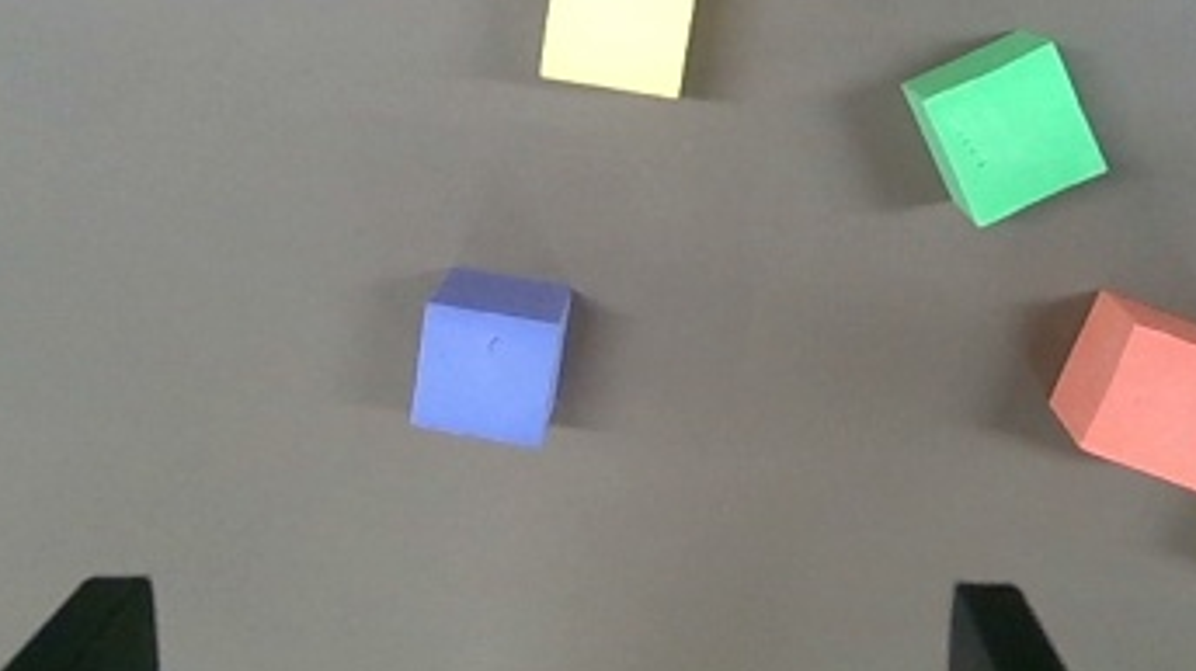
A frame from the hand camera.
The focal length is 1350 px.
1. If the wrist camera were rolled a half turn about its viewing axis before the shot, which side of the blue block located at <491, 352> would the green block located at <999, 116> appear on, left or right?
left
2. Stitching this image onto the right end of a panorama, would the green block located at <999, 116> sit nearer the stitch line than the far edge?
no
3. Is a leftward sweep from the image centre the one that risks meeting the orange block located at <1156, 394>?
no
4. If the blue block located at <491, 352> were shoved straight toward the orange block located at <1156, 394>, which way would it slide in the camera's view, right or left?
right
